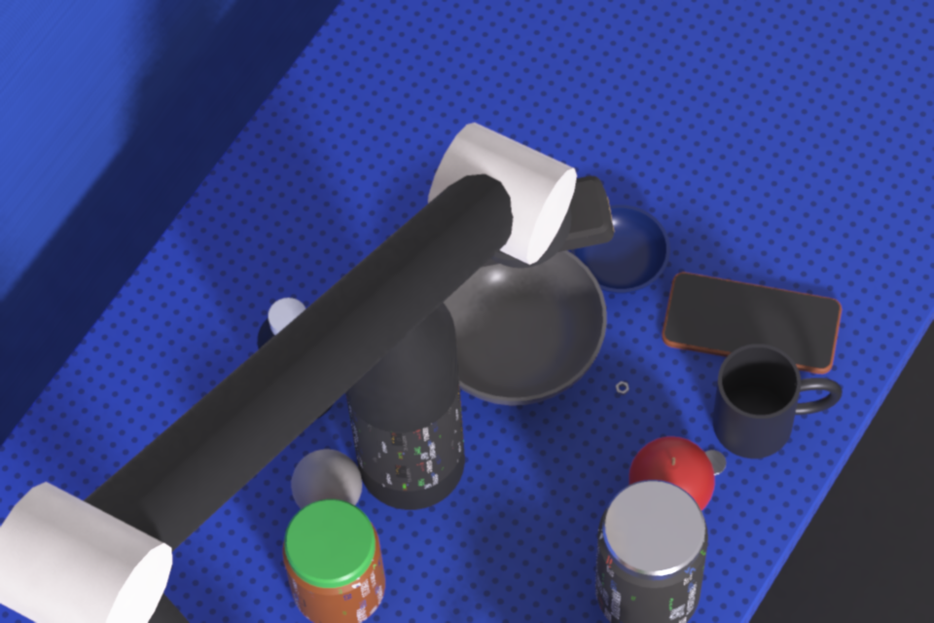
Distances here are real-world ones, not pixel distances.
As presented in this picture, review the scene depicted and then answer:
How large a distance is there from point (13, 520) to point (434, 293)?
0.313 meters

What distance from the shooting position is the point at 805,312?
85.00 inches

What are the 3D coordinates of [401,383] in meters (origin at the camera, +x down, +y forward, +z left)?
(0.052, 1.888, 0.048)

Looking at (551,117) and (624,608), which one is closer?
(624,608)

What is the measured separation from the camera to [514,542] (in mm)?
2083

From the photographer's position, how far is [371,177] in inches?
88.15

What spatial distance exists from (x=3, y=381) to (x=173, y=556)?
34.3 centimetres

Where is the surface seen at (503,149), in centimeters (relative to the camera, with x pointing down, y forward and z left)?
(-9.5, 151.1, -2.1)

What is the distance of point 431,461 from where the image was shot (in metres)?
2.023

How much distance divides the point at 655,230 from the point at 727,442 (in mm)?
202

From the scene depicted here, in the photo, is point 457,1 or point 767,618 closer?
point 457,1

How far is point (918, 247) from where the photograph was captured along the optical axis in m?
2.193

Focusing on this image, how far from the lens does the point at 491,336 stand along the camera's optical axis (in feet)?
7.095

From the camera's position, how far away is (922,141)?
223.9cm

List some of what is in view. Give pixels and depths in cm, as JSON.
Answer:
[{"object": "phone", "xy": [751, 319], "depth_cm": 215.8}]

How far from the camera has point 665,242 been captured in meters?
2.176

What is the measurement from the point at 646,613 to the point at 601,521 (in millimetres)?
86

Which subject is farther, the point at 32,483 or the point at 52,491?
the point at 32,483
